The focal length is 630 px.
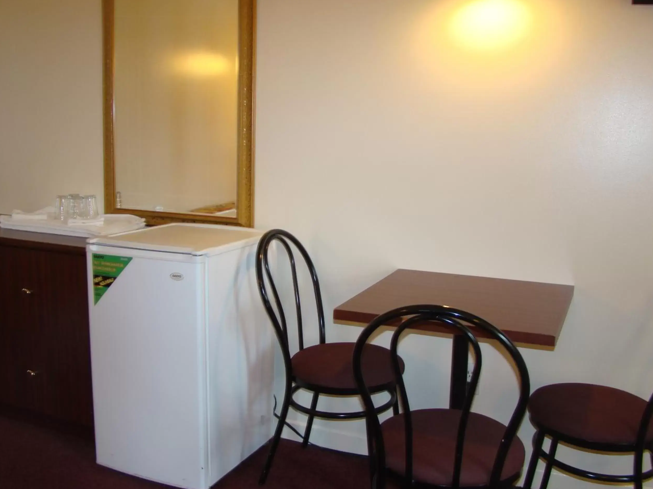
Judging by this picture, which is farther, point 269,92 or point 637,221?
point 269,92

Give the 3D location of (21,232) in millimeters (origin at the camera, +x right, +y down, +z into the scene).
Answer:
(-1298, -53, 2644)

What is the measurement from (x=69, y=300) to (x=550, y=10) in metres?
2.02

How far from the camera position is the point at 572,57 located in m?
2.07

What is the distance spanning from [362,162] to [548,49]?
741 mm

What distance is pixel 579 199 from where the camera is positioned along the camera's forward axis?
2121mm

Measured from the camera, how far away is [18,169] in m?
3.10

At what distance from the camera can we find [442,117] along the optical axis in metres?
2.25

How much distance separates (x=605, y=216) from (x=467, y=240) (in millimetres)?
454

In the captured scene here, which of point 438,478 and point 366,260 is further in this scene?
point 366,260

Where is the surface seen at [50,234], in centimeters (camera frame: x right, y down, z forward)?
(-116, -4, 260)

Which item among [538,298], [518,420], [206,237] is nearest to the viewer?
[518,420]

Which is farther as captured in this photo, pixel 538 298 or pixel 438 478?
pixel 538 298

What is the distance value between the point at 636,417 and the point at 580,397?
0.16m

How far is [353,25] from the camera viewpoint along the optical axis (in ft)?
7.64

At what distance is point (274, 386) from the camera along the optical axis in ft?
8.73

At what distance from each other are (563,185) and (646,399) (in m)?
0.76

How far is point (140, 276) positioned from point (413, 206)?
1.01 meters

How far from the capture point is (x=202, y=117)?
102 inches

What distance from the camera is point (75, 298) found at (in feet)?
7.87

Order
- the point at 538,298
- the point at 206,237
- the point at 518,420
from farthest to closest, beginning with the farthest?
1. the point at 206,237
2. the point at 538,298
3. the point at 518,420

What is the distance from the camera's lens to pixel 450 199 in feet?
7.47

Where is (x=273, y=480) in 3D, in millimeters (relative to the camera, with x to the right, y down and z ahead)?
(-195, 867, 2312)
